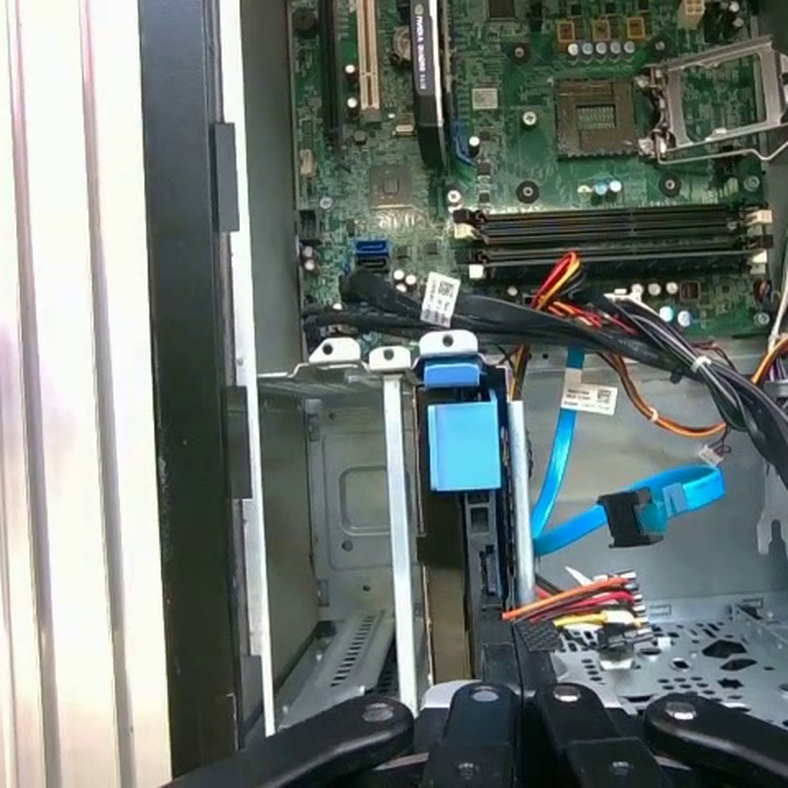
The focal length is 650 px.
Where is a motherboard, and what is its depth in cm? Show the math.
Location: (473, 135)
Edges: (297, 169), (760, 169)
Apparent size = 760 - 297 = 463 px
Real size ~ 24.1 cm
Distance from the camera = focal length * real size / apparent size = 650 * 24.1 / 463 = 33.8 cm
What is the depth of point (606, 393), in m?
0.294
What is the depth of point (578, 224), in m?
0.333
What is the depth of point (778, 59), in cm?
31.7
